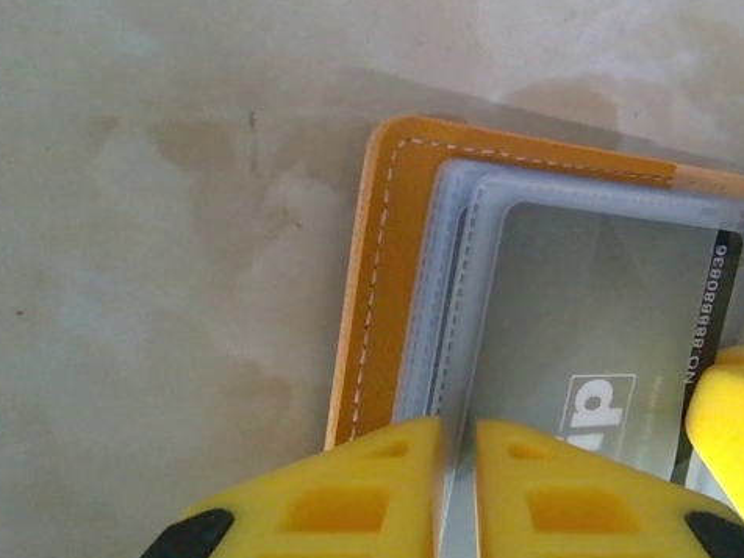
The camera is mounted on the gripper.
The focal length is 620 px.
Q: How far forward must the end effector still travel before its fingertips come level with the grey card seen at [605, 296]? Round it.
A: Projected onto the approach axis, the distance from the fingertips to the grey card seen at [605, 296] comes to 0.02 m.
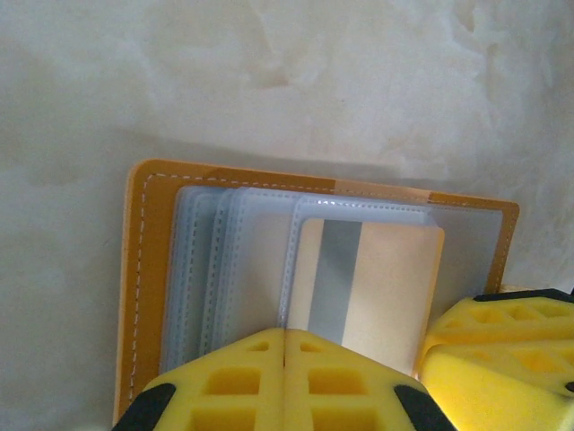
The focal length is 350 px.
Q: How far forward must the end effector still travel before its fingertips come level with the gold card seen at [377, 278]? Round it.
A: Projected onto the approach axis, the distance from the fingertips to the gold card seen at [377, 278] comes to 0.02 m.
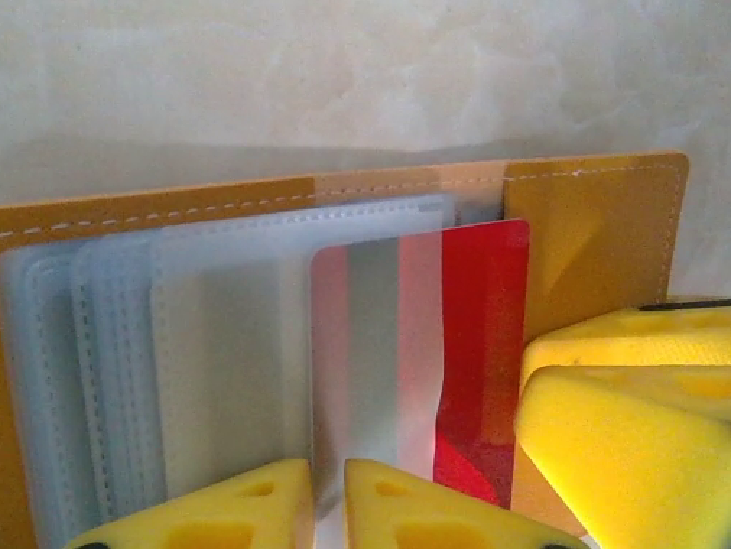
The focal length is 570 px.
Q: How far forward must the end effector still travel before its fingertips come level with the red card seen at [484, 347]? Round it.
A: Projected onto the approach axis, the distance from the fingertips to the red card seen at [484, 347] comes to 0.03 m.
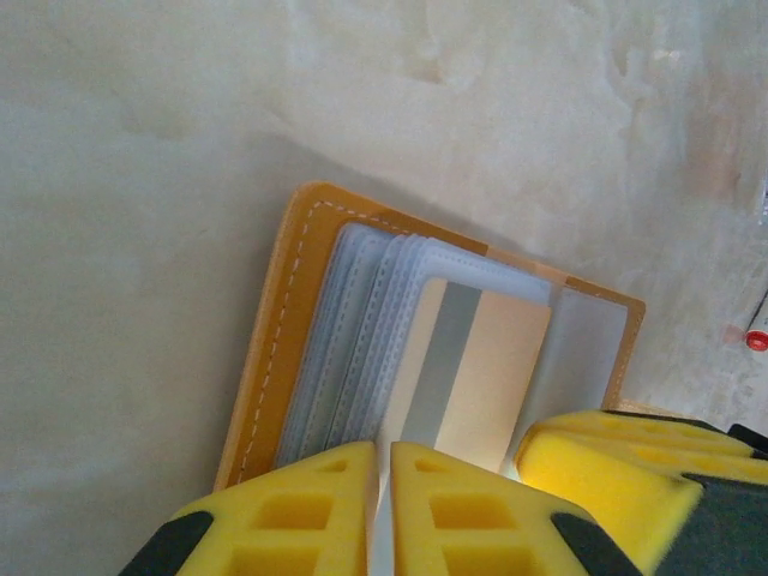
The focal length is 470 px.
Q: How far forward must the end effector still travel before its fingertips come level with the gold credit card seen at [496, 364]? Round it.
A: Projected onto the approach axis, the distance from the fingertips to the gold credit card seen at [496, 364] comes to 0.02 m.
